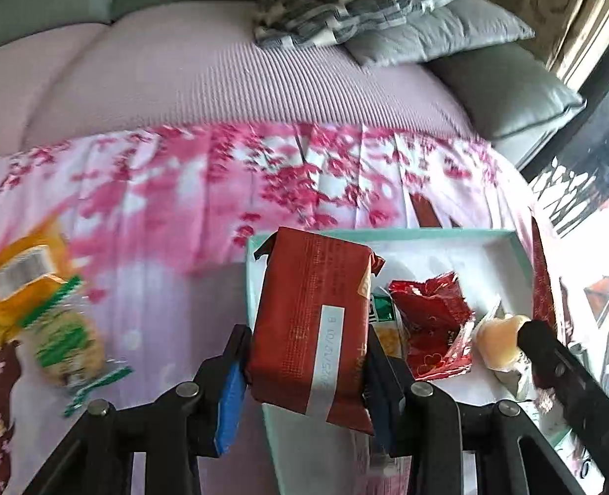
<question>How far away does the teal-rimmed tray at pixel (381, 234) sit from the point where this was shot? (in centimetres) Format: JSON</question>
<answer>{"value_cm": 23.2}</answer>
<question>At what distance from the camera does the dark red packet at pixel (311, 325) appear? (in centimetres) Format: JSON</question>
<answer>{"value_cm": 10.1}</answer>
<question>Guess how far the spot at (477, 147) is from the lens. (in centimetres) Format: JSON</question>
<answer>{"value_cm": 40.8}</answer>
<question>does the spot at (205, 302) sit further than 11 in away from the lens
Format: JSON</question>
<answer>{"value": false}</answer>
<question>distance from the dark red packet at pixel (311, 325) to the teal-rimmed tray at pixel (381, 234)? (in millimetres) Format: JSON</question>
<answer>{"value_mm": 148}</answer>
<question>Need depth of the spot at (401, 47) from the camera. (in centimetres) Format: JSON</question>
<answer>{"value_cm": 40.3}</answer>
